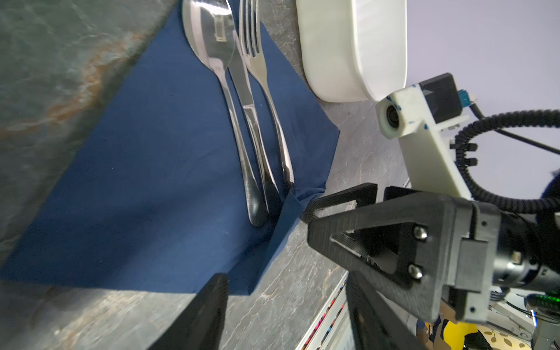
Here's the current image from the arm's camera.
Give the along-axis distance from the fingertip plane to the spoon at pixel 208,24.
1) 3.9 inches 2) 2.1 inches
1
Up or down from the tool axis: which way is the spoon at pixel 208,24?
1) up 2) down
1
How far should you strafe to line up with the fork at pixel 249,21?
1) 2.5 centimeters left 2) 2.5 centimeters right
1
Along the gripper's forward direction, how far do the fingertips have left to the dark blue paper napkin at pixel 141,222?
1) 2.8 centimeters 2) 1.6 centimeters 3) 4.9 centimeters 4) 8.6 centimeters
1
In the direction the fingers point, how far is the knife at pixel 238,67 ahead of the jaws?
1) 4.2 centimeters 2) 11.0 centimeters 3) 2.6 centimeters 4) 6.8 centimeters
2
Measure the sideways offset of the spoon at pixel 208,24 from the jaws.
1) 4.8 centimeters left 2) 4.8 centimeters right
1
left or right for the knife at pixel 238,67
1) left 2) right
1
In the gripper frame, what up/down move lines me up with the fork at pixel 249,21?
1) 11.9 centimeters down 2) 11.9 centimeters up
2
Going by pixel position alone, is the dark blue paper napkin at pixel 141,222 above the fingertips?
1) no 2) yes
2
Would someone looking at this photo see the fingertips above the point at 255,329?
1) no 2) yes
2
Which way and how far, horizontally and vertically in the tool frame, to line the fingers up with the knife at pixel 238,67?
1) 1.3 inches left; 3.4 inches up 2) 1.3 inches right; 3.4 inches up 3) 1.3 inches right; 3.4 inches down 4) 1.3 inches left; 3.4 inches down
1
